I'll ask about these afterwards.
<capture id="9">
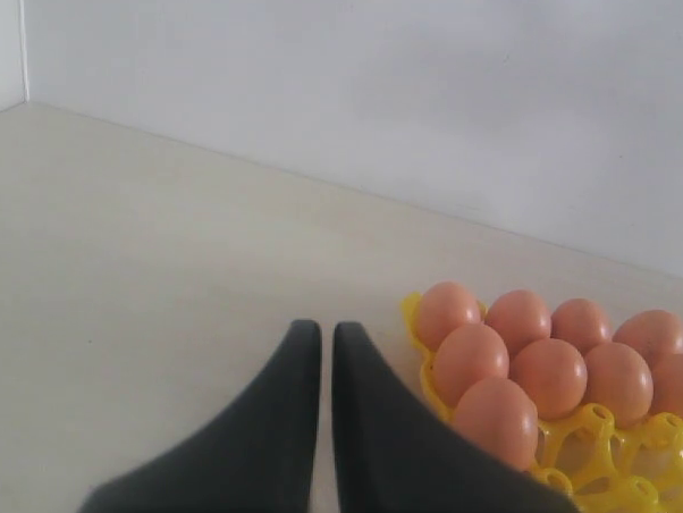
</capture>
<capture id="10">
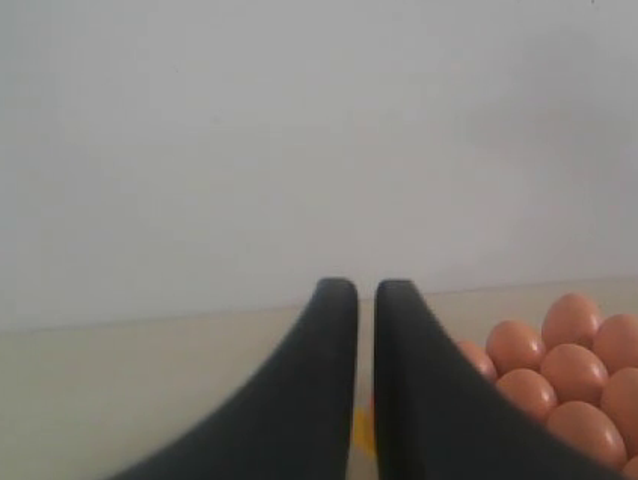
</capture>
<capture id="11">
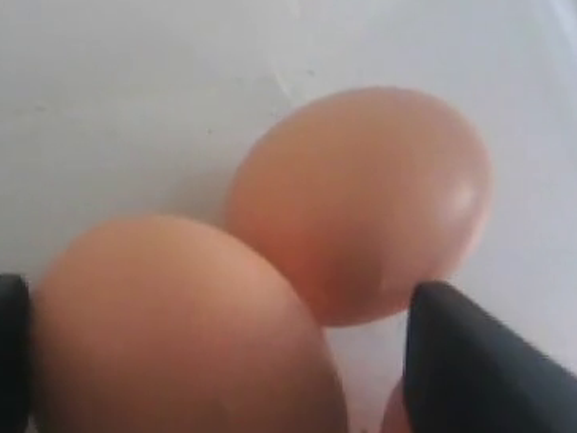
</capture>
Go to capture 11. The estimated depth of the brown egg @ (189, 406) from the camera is 10 cm.
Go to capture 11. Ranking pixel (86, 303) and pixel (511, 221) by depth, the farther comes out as pixel (511, 221).
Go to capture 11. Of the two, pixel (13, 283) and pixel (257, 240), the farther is pixel (257, 240).
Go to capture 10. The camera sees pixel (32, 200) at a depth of 68 cm.
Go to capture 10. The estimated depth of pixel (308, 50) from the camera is 63 cm.
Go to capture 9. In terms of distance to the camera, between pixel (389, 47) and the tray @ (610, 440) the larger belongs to pixel (389, 47).
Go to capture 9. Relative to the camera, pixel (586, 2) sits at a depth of 50 cm.
